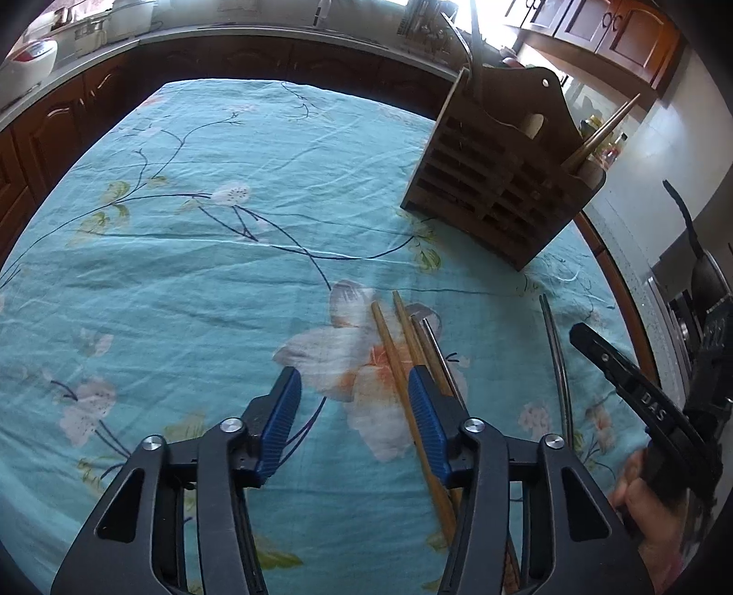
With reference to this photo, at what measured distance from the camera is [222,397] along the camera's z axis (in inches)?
4.77

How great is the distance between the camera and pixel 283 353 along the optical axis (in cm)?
14.3

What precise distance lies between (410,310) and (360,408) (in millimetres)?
73

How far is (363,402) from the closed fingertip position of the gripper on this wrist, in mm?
22

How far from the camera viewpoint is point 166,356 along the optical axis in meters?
0.12

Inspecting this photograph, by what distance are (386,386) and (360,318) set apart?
0.140 feet

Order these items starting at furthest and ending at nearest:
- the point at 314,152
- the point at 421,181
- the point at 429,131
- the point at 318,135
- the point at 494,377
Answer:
the point at 429,131
the point at 318,135
the point at 314,152
the point at 421,181
the point at 494,377

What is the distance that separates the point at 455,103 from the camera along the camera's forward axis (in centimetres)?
15.6

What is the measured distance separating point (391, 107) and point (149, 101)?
391mm

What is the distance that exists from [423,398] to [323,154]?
0.25 meters

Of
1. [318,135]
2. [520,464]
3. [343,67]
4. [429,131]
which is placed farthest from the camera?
[343,67]

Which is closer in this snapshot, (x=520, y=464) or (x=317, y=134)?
(x=520, y=464)

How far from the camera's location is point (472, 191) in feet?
0.68

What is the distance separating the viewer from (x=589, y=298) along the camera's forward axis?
0.28 m

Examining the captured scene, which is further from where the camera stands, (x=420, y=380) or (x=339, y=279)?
(x=339, y=279)

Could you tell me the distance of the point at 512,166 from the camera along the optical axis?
0.18 metres

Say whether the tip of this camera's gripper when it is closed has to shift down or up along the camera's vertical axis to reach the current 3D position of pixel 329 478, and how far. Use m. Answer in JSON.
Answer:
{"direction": "down", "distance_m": 0.050}

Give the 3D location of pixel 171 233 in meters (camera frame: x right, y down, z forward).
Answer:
(-0.123, -0.045, 0.159)

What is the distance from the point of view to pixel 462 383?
163 mm

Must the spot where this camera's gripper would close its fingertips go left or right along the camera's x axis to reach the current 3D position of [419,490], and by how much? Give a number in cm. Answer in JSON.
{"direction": "right", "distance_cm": 3.5}

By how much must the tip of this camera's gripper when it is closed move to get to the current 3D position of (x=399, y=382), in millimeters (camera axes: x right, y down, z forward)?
(26, 11, 21)

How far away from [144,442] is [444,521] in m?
0.14

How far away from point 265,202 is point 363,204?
81 mm

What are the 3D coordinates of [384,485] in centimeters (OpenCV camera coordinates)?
(1.6, 9.3, 11.9)

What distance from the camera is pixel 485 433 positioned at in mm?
72

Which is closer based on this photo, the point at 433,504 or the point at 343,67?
the point at 433,504

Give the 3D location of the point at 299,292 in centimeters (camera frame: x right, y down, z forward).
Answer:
(-3.1, -0.5, 16.5)
